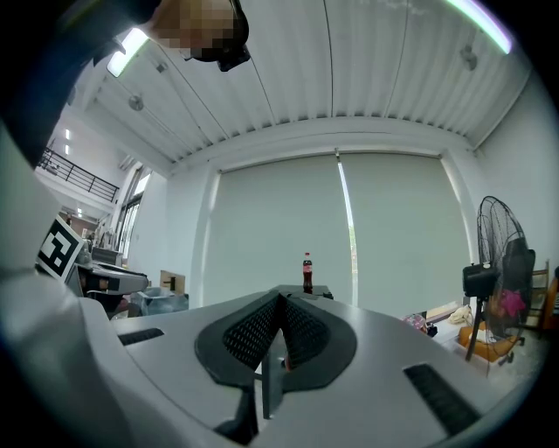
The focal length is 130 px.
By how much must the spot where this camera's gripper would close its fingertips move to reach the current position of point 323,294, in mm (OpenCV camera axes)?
(231, 311, 535)

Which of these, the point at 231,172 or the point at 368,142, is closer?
the point at 368,142

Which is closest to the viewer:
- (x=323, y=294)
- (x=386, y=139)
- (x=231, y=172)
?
(x=323, y=294)

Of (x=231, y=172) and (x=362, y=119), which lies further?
(x=231, y=172)

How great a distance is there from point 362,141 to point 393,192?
0.717 meters

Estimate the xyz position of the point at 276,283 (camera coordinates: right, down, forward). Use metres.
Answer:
(-0.051, 0.575, 1.250)

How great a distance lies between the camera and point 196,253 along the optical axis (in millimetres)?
1417

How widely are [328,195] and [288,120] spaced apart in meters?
1.102

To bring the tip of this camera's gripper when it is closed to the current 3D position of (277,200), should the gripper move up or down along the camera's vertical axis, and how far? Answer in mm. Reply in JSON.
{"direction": "up", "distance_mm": 344}

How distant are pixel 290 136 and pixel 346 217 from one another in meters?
1.176

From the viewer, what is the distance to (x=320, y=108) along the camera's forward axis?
122.4 cm

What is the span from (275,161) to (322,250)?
4.225ft

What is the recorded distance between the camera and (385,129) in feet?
3.868

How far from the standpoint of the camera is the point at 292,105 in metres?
1.209

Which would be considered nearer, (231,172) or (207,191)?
(207,191)

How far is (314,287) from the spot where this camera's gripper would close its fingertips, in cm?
89.6

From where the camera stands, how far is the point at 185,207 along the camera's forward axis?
159.8cm

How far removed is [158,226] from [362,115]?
3.370 metres

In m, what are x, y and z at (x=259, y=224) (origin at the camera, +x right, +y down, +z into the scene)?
(-0.243, -0.018, 1.468)

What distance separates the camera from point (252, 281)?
1310 mm

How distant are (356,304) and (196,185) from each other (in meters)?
2.398

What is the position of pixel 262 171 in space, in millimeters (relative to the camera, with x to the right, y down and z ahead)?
(-254, -723, 1679)

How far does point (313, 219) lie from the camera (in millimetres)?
1341

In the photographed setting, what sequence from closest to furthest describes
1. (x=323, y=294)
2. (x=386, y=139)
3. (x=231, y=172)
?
(x=323, y=294)
(x=386, y=139)
(x=231, y=172)

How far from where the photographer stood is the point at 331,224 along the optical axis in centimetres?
128.2

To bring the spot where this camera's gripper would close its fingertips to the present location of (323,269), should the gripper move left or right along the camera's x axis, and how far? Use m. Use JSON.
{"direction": "right", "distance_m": 0.405}

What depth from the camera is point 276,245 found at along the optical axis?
4.456 feet
